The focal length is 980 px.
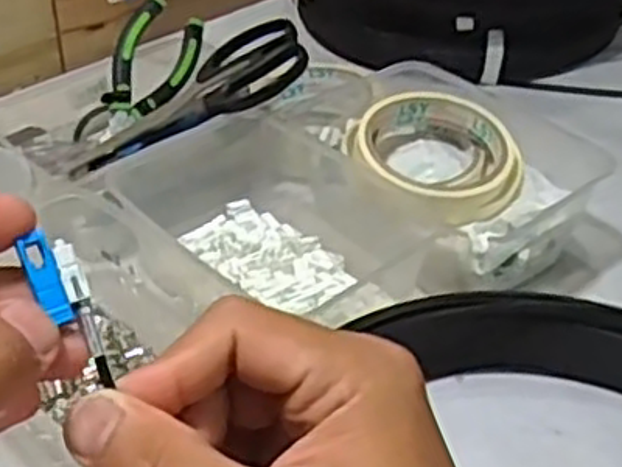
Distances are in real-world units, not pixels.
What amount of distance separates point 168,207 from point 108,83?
11.0 centimetres

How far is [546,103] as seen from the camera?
735mm

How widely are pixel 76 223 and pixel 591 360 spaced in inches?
12.06

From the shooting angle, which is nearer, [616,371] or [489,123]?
[616,371]

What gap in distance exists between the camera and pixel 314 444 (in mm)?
252

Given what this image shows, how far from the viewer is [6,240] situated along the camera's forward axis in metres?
0.248

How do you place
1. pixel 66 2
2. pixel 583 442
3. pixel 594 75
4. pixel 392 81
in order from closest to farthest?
pixel 583 442
pixel 392 81
pixel 594 75
pixel 66 2

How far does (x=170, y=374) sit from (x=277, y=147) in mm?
409

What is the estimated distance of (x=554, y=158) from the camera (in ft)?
1.933

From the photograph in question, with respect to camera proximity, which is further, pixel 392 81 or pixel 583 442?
pixel 392 81

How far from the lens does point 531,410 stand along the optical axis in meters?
0.513

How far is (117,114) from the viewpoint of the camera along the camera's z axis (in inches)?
25.59

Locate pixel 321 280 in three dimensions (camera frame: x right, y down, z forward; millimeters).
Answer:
(6, 28, 567)

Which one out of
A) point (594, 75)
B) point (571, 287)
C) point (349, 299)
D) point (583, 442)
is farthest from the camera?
point (594, 75)

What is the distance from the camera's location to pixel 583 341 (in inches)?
19.85

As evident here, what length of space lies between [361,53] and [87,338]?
0.596 metres

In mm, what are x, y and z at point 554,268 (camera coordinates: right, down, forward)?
(148, 22, 610)

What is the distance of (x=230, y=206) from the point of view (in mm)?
623

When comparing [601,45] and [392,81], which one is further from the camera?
[601,45]

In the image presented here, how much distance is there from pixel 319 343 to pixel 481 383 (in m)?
0.286

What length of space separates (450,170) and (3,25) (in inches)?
19.24

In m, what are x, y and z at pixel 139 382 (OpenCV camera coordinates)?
(-0.046, 0.039, 0.256)

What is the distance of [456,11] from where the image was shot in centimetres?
75.1
